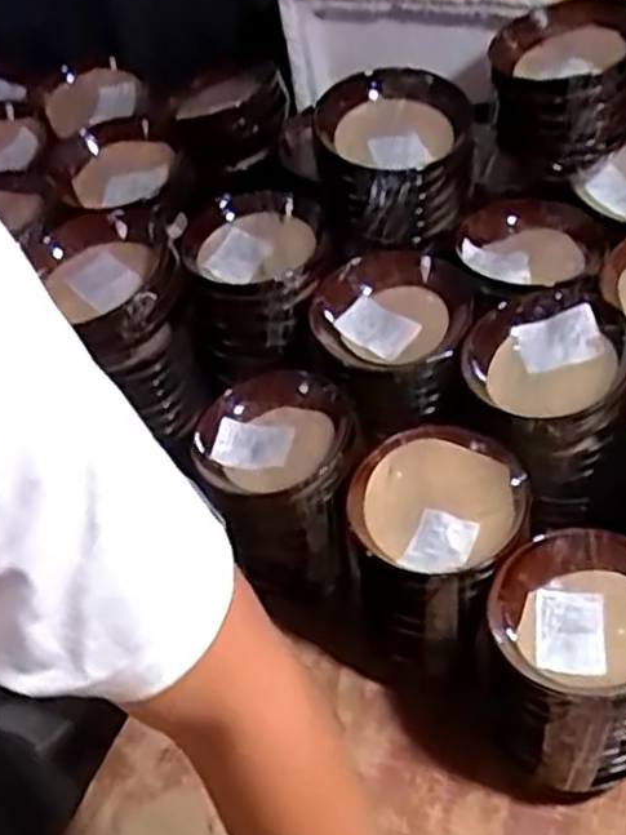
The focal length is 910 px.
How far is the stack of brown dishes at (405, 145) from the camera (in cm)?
83.7
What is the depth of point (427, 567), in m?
0.71
